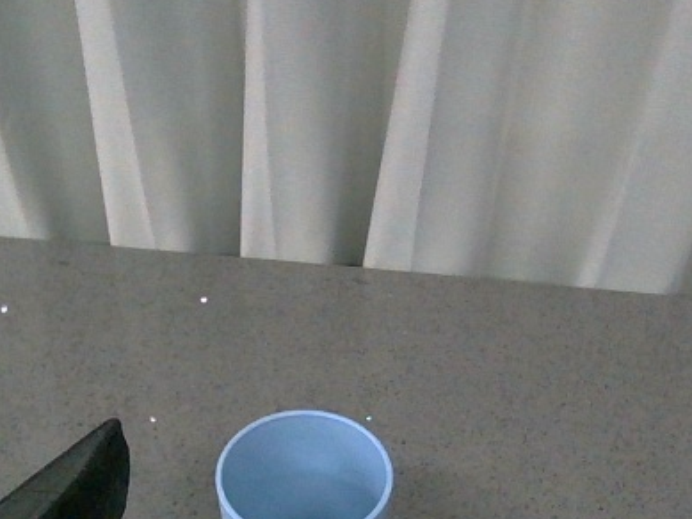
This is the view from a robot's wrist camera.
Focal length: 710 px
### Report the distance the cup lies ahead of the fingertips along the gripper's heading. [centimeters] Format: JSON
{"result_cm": 19.5}

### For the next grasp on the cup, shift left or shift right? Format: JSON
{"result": "left"}

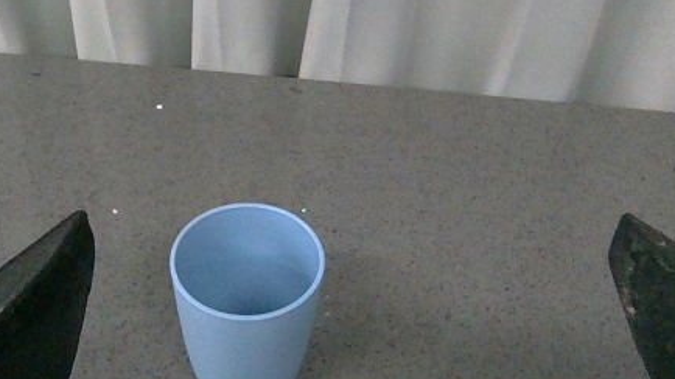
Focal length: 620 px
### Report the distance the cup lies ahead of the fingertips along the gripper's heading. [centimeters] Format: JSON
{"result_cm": 19.5}

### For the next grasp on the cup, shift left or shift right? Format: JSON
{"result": "left"}

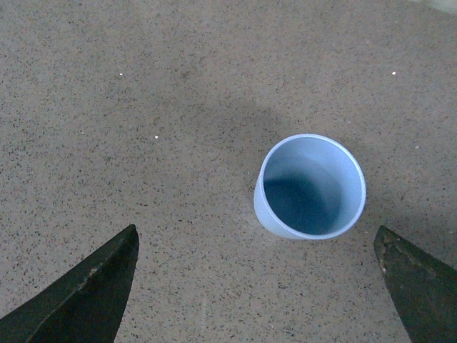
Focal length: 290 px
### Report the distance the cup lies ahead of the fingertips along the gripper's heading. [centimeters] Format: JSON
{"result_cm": 16.2}

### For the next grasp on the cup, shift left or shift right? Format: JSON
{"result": "right"}

